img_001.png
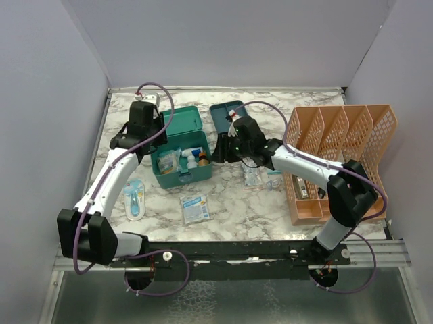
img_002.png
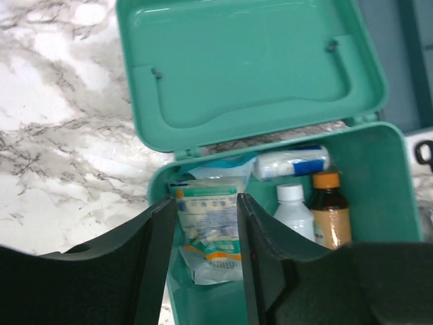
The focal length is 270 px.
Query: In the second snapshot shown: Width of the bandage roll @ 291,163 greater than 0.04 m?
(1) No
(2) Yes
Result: (1)
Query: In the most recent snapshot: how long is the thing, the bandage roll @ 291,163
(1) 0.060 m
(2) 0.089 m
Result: (2)
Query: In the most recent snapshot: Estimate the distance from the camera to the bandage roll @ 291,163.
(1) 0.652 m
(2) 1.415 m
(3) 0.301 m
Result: (3)
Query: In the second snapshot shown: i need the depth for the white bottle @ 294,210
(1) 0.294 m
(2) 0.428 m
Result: (1)
